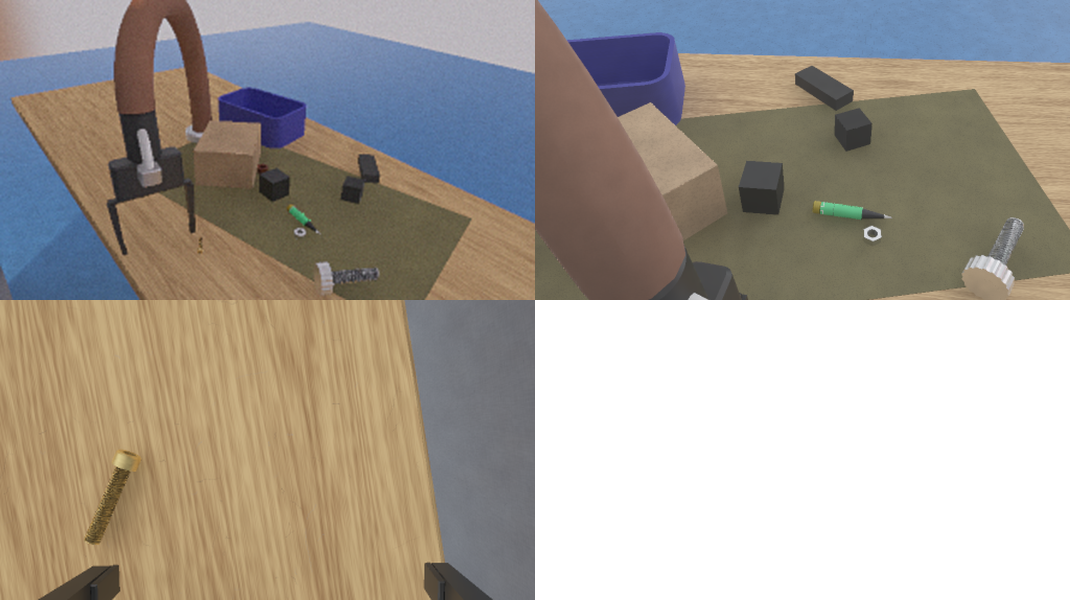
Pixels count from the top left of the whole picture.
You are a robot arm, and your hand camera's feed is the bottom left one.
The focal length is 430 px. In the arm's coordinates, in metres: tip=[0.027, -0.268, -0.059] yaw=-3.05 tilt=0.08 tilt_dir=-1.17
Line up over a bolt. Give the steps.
Bolt: pixel (112, 493)
Where the gripper would land: (277, 563)
Gap right in the image ≈ -0.061 m
Gap up in the image ≈ 0.029 m
Image right, in the arm's axes = (cos(yaw), sin(yaw)) = (cos(-3.05), sin(-3.05)) = (-0.996, -0.091)
Image up, in the arm's axes = (-sin(yaw), cos(yaw)) = (0.091, -0.996)
Move = gap right × image right + gap up × image up = -0.061 × (-0.996, -0.091) + 0.029 × (0.091, -0.996) = (0.063, -0.023) m
Goal = tip + move = (0.027, -0.268) + (0.063, -0.023) = (0.090, -0.291) m
Length of the move = √(0.063² + (-0.023)²) = 0.067 m
Lined up before the move (within 0.02 m)? 0.067 ≥ 0.02, so no
